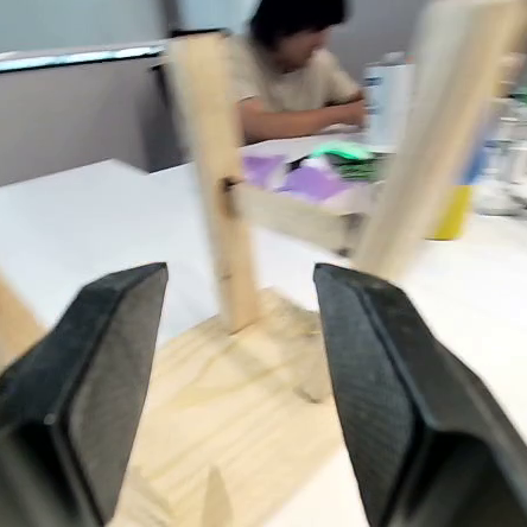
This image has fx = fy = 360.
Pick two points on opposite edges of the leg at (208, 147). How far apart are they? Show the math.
Real span ~ 22.6 cm
Opposite edges: (195, 34), (230, 331)
Span in the image = sqrt((230 - 195)**2 + (331 - 34)**2) = 299 px
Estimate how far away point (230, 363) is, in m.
0.297
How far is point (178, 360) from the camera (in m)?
0.306
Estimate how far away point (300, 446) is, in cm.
22.7
